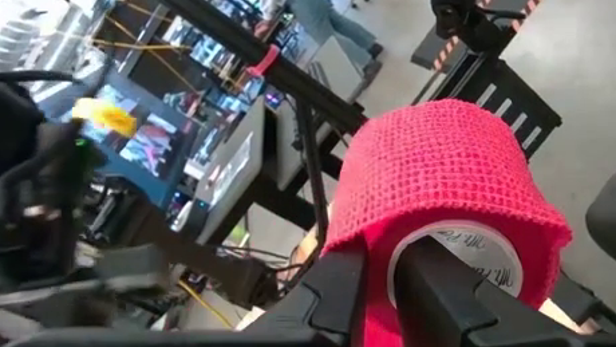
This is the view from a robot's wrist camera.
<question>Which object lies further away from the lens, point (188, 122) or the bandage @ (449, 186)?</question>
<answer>point (188, 122)</answer>
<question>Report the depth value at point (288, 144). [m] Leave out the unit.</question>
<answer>1.24</answer>
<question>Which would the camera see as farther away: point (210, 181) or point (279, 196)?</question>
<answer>point (210, 181)</answer>
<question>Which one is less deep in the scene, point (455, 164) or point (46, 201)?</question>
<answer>point (455, 164)</answer>
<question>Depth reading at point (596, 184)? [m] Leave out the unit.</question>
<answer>1.38</answer>
